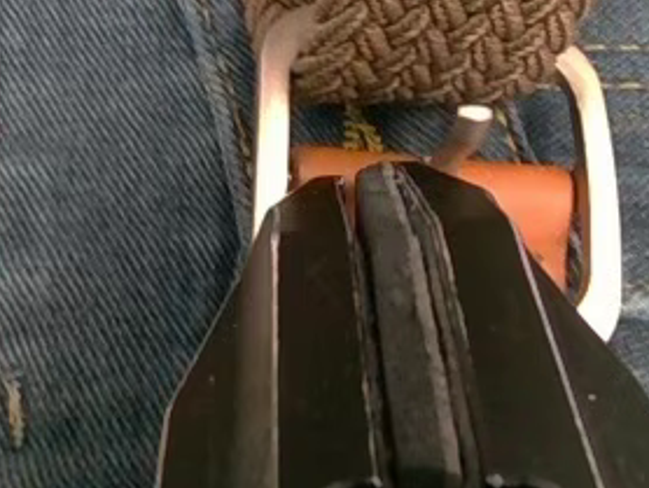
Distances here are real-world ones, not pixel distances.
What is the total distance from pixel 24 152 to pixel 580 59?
71mm

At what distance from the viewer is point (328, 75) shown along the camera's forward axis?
96mm

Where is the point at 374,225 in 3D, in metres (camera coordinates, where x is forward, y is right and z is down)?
(0.074, 0.004, -0.002)

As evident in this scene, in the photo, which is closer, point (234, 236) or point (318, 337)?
point (318, 337)

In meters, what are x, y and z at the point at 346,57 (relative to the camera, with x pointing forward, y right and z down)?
(0.093, 0.002, -0.019)

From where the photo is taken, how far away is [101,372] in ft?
0.353

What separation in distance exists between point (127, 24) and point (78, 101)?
0.013 meters

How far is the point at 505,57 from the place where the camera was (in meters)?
0.093

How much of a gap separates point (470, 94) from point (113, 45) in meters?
0.053

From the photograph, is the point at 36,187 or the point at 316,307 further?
the point at 36,187

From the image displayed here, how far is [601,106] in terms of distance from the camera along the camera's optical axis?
0.099 metres

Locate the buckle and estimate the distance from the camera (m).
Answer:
(589, 206), 0.096 m

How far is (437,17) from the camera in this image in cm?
9.0

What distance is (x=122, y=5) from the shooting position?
124mm

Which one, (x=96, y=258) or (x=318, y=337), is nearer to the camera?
(x=318, y=337)

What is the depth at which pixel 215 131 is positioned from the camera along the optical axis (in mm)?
115

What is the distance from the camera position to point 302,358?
0.209 feet
